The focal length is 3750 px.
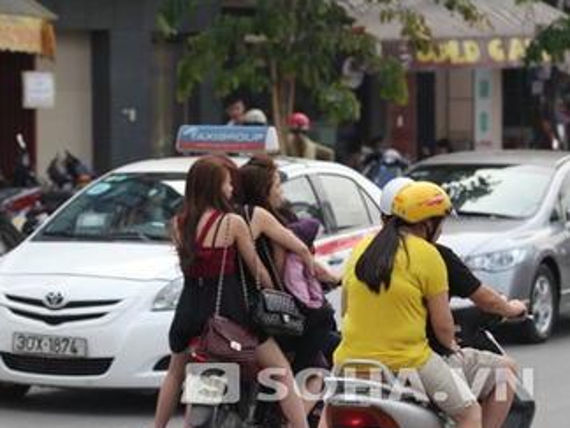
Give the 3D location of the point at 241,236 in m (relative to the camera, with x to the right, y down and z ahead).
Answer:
(-0.22, 0.11, 18.75)

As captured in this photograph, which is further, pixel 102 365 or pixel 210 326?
pixel 102 365

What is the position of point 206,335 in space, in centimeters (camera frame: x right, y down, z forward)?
(-39, 60, 1867)

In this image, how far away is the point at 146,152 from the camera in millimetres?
54401

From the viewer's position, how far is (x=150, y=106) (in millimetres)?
54521

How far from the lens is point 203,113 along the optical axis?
57132 millimetres

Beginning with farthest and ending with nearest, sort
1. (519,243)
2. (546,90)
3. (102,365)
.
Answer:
(546,90) → (519,243) → (102,365)

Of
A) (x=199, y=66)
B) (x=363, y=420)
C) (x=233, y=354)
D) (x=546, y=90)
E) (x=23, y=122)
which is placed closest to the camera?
(x=363, y=420)

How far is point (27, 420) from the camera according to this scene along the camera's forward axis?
2258cm

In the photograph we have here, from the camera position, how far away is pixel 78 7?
51397 mm

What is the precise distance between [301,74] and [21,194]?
318 cm

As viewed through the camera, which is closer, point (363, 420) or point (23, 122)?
point (363, 420)

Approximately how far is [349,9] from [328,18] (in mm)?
12568

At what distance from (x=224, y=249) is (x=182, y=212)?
0.51 m

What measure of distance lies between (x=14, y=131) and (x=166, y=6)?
1348cm

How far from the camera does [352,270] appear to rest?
1518 centimetres

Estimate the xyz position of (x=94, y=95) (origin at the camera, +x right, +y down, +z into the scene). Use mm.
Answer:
(-2713, -1676, 53223)

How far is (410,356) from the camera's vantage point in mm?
14895

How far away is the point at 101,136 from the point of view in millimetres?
53198

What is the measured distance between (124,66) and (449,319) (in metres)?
38.2

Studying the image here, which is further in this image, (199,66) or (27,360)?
(199,66)

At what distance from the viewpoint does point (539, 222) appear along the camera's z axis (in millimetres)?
30037

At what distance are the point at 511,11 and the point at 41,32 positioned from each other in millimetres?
14556
